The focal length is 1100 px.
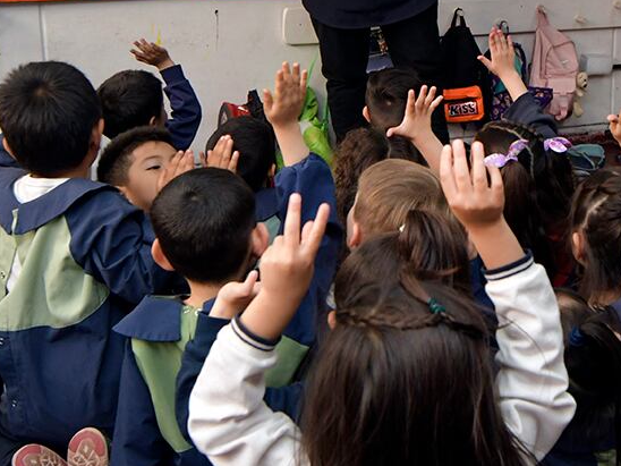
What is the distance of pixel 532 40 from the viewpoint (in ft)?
16.3

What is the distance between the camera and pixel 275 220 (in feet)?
7.88

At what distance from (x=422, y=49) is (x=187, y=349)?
95.3 inches

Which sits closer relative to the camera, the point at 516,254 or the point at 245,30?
the point at 516,254

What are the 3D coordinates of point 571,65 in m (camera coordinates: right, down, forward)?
(1.20, -0.77, 4.95)

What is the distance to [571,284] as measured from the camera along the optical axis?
2578mm

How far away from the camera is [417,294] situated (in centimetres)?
131

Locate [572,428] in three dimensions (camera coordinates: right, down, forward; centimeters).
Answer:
(40, 30, 168)

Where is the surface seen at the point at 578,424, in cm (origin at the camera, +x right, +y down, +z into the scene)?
(41, 29, 167)

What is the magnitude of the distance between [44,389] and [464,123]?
2546 mm

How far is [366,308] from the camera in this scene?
4.24 ft

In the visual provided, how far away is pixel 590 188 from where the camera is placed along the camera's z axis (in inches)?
79.4

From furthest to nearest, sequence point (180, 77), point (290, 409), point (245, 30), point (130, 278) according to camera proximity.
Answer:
point (245, 30), point (180, 77), point (130, 278), point (290, 409)

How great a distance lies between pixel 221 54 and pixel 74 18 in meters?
0.61

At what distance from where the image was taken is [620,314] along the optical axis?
1.65 metres

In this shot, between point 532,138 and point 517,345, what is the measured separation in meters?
1.04

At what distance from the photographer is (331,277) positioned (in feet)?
7.17

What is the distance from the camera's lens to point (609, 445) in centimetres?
167

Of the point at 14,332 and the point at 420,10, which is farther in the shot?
the point at 420,10

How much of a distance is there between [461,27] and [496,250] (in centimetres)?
329

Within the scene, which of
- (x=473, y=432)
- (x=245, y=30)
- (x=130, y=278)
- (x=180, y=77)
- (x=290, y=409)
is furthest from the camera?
(x=245, y=30)

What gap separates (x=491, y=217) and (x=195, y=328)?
635 millimetres

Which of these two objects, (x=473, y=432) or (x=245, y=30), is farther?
(x=245, y=30)
